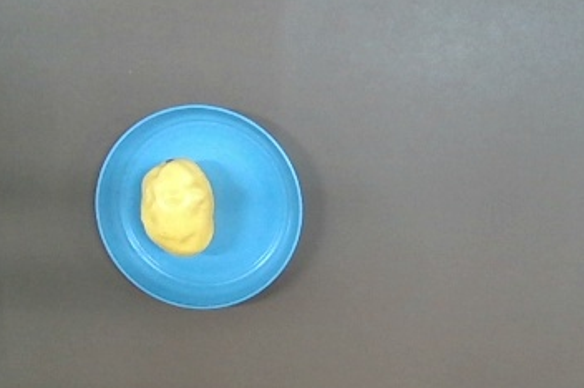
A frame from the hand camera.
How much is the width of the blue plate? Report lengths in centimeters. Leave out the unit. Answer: 19.6
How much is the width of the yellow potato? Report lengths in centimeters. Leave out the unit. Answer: 6.5
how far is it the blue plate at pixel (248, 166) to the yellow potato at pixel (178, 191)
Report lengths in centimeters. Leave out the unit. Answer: 7.5
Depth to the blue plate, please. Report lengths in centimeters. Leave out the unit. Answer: 61.9
